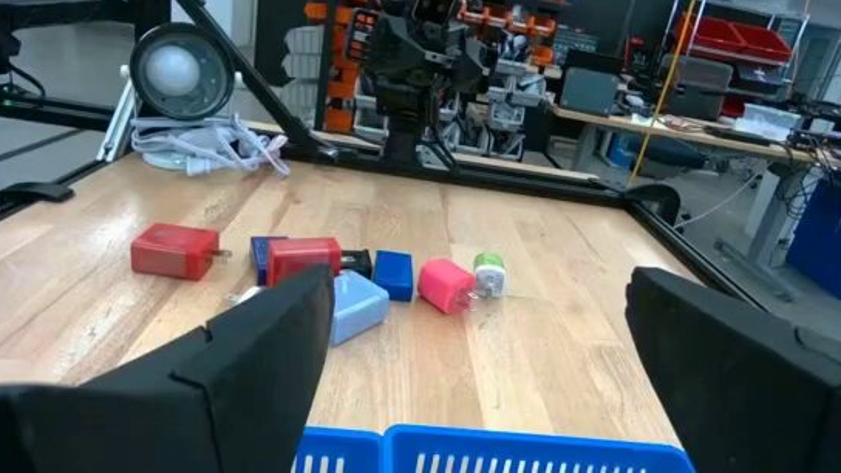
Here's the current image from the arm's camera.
Operator: A point further along the ray from the dark blue block located at <393, 263> past the red block located at <173, 249> lies on which side of the red block located at <173, 249>, left or right?
a: left
b: right
Robot: a
Operator: After turning this image a quarter turn clockwise, is the red block located at <173, 249> above or below the dark blue block located at <393, 263>?
a: below
b: above
Robot: b
